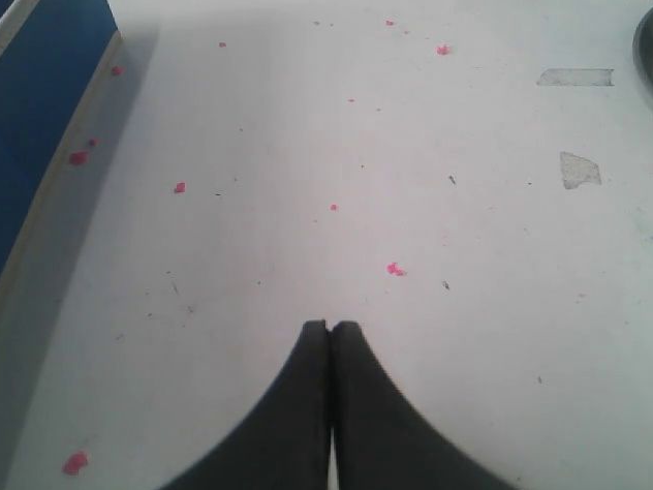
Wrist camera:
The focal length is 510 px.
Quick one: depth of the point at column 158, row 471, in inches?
~7.9 in
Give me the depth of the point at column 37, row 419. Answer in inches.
~8.5 in
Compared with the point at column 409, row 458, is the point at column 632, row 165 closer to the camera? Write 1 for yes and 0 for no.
0
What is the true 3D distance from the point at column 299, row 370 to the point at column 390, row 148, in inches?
~9.4 in
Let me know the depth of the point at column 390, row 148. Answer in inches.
~12.3 in
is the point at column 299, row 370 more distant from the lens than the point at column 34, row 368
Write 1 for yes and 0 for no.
0
